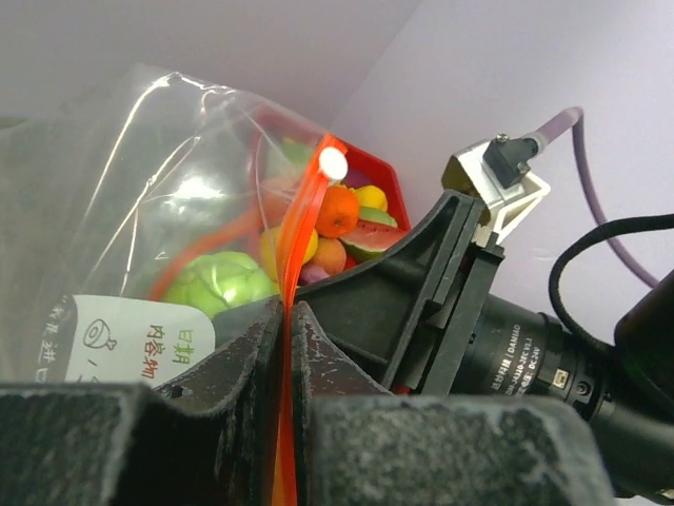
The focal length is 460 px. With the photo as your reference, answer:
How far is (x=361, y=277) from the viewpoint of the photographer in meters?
0.192

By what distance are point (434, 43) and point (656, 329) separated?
71.3cm

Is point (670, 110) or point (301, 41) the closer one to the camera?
point (670, 110)

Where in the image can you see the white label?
(129, 344)

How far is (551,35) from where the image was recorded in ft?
2.162

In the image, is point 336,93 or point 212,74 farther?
point 336,93

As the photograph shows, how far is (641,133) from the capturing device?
1.995ft

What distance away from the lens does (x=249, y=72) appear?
69.5 cm

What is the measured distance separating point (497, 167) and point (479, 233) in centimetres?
5.9

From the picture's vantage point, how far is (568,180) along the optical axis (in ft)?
2.202

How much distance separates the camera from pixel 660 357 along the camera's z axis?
16.9 cm

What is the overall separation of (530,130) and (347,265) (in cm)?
33.9

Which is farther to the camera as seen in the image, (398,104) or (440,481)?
(398,104)

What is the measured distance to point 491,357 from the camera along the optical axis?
195mm

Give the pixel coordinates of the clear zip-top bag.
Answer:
(71,211)

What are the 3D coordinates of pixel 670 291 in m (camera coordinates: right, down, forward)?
(0.118, 0.014, 0.169)

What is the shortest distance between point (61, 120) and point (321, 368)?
2.045 ft

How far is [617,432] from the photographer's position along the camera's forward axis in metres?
0.188

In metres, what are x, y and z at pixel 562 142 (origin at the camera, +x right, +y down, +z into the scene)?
(0.320, -0.157, 0.668)
